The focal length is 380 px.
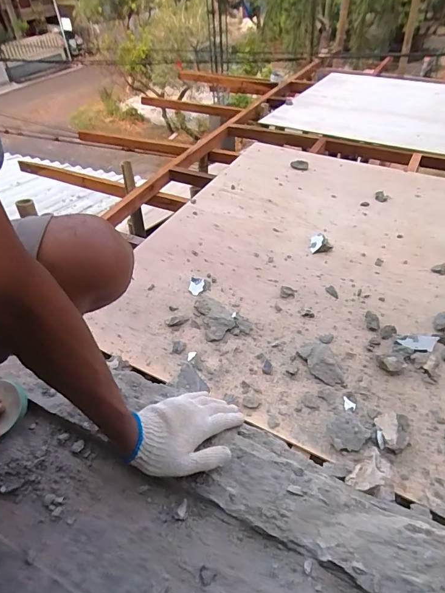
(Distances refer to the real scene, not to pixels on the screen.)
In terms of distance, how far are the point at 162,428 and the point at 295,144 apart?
5.125ft

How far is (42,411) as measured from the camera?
650 millimetres

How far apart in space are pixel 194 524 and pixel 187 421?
0.132 m

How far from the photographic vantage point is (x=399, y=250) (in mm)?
1074

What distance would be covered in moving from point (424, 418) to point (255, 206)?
823 mm

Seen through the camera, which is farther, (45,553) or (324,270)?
(324,270)

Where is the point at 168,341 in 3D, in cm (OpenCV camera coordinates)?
(-12.8, 10.6, 91.0)

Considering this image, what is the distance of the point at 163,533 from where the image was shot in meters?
0.514

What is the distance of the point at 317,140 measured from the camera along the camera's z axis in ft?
5.385

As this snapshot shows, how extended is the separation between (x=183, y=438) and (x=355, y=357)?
1.549 feet

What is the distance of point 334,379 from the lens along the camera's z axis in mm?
795

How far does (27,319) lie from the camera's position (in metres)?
0.369

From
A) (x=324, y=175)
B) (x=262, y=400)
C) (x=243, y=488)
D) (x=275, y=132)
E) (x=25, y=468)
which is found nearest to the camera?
(x=243, y=488)

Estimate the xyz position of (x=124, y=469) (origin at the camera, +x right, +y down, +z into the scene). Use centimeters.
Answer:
(-14.6, 25.8, 57.4)

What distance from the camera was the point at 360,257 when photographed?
41.98 inches

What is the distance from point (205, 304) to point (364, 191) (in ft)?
2.389

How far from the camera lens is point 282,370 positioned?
827mm

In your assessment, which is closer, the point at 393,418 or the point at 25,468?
the point at 25,468

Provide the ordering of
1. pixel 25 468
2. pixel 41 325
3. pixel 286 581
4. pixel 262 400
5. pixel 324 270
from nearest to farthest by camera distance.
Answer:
pixel 41 325
pixel 286 581
pixel 25 468
pixel 262 400
pixel 324 270

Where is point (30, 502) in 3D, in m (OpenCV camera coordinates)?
(-0.271, 0.292, 0.551)

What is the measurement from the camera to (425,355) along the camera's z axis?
2.646 ft

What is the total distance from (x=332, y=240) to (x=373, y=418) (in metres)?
0.561

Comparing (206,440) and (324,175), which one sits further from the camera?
(324,175)
